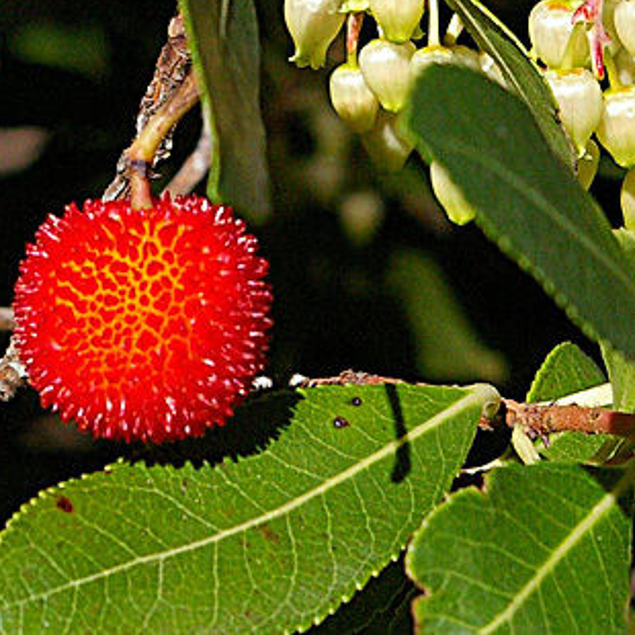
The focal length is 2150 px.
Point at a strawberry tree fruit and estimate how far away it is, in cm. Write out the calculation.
Position in the image: (142, 316)
Endpoints: (15, 328), (269, 304)
Size in the image = sqrt((269 - 15)^2 + (328 - 304)^2) = 255 px
True size ≈ 2.2 cm
Depth = focal length * true size / size in the image = 2150 * 2.2 / 255 = 18.5 cm
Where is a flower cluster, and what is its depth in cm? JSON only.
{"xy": [568, 33], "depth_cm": 20.3}
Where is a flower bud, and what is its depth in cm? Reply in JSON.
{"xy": [312, 19], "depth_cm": 21.0}
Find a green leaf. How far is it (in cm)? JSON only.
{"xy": [543, 216], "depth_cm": 15.9}
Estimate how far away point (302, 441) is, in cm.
19.5
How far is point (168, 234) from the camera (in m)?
0.18
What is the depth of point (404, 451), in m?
0.20
